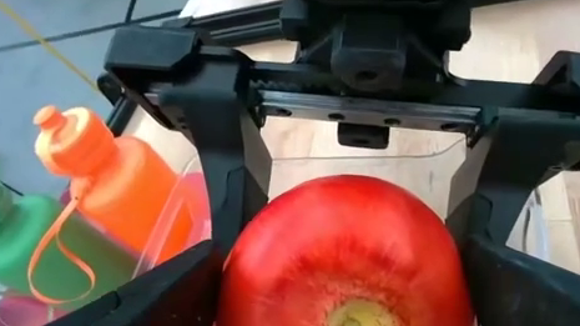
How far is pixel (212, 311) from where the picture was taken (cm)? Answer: 9.5
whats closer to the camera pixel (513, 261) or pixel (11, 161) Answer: pixel (513, 261)
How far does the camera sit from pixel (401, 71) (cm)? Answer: 11.3
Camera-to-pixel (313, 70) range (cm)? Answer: 13.5
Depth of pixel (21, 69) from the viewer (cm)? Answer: 240.9
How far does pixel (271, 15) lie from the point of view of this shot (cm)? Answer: 48.8
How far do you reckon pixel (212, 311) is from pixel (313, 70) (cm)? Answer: 8.1
